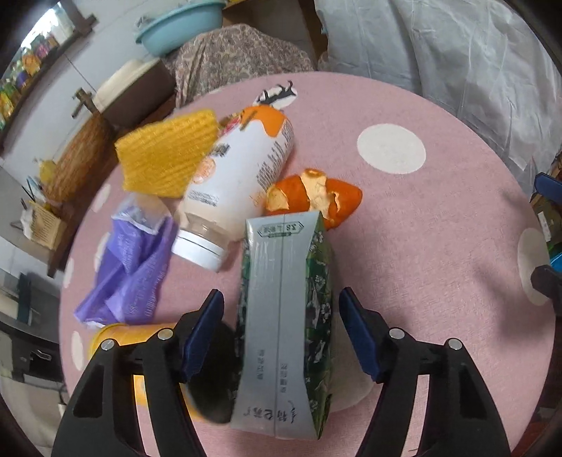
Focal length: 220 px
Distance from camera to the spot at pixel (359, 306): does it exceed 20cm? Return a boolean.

false

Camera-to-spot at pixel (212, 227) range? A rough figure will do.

14cm

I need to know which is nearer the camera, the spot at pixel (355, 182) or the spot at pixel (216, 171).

the spot at pixel (216, 171)

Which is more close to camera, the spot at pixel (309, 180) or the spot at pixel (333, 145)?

the spot at pixel (309, 180)

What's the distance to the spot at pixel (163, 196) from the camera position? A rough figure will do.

20cm

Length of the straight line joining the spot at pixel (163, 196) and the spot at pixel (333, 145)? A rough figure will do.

18cm

